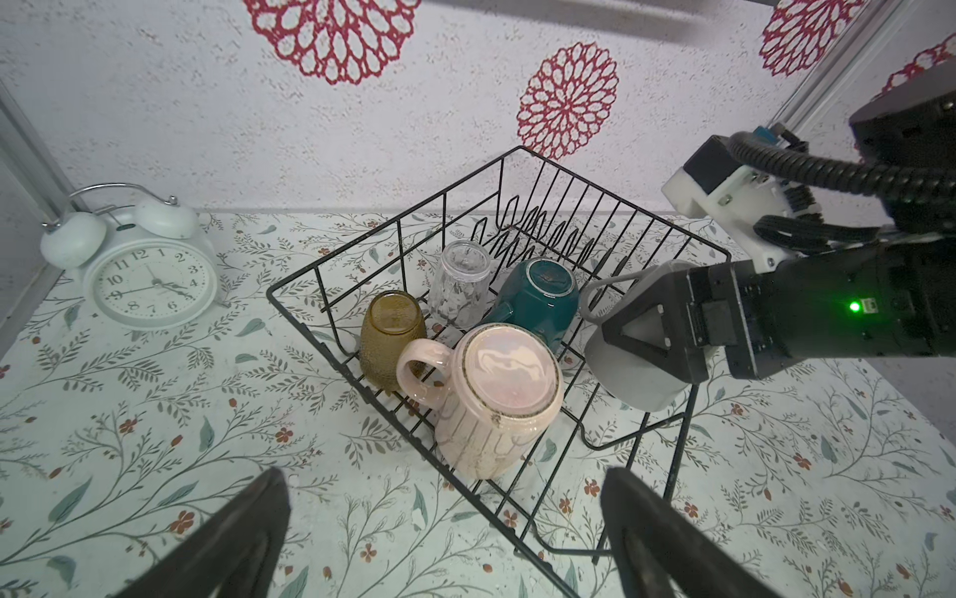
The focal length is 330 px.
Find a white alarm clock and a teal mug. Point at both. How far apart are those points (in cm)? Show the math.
White alarm clock: at (137, 254), depth ≈ 29.8 cm
Teal mug: at (536, 304), depth ≈ 30.0 cm
Gap in the image plane ≈ 35.8 cm
Depth gap = 30.0 − 29.8 = 0.2 cm
Straight-line distance = √(gap in the image plane² + depth gap²) = √(35.8² + 0.2²) = 35.8 cm
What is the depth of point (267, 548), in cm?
8.4
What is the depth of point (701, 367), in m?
0.214
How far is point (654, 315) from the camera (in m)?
0.246
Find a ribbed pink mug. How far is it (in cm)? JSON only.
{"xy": [496, 403], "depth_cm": 22.3}
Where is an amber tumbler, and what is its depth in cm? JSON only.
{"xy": [393, 325], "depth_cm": 29.7}
